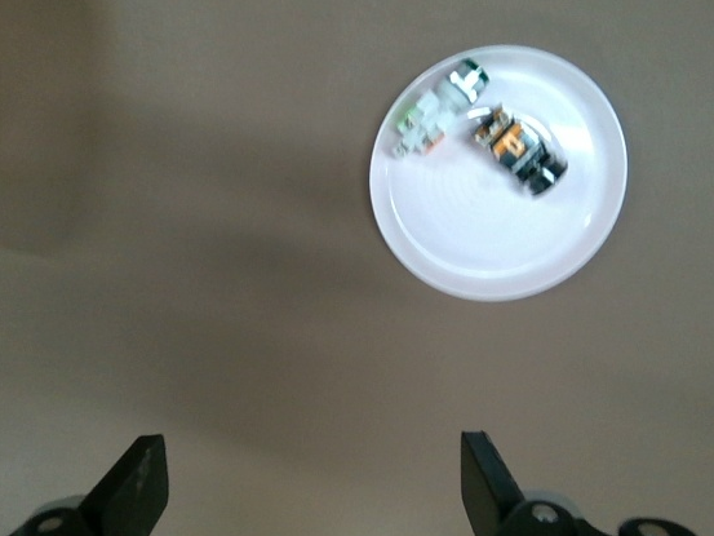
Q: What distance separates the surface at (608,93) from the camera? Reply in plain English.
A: Depth: 14.1 in.
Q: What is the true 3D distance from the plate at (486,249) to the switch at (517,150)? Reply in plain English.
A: Straight line: 3.3 in.
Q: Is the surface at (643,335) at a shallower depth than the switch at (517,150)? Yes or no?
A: no
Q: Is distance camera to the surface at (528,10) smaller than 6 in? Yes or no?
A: no
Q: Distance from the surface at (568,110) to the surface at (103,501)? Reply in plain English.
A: approx 14.3 in
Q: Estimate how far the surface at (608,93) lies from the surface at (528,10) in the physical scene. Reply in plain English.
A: Estimated: 3.2 in.
